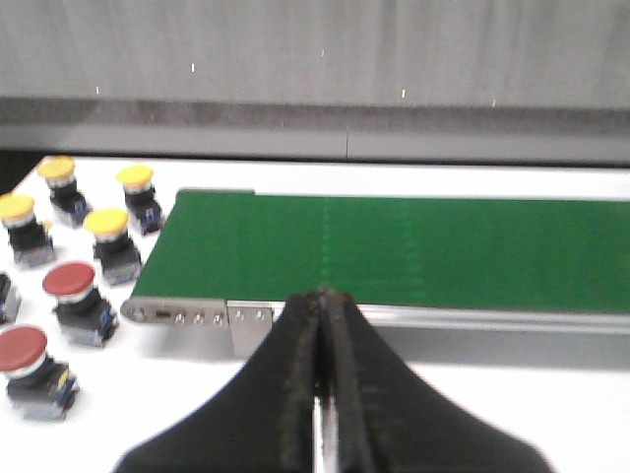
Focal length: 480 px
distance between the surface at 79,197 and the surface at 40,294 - 12 centimeters
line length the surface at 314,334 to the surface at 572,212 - 43 centimeters
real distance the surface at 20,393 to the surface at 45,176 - 24 centimeters
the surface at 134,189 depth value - 50 centimeters
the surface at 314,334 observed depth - 10 centimeters
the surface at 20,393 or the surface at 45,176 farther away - the surface at 45,176
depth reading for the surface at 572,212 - 46 centimeters
